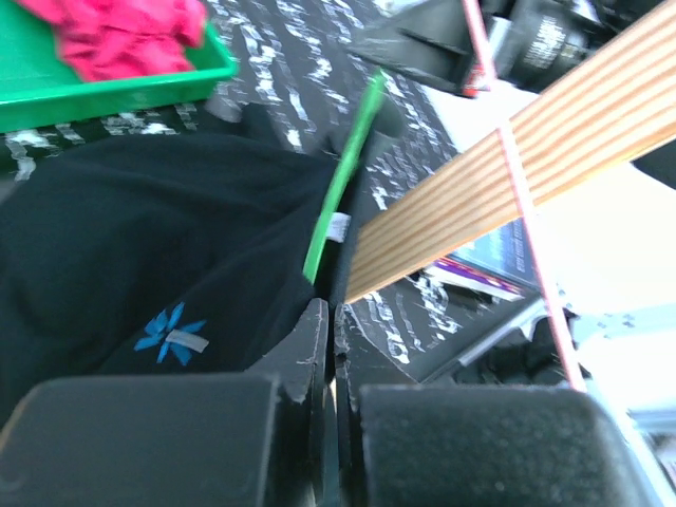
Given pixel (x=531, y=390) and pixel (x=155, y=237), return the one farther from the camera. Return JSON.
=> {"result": "pixel (x=155, y=237)"}
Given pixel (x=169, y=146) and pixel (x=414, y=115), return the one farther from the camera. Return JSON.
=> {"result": "pixel (x=414, y=115)"}
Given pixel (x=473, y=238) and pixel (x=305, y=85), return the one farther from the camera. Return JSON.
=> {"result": "pixel (x=305, y=85)"}
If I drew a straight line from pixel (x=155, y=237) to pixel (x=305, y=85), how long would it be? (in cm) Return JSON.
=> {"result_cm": 42.7}
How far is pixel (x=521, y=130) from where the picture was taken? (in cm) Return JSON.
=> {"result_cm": 20.1}
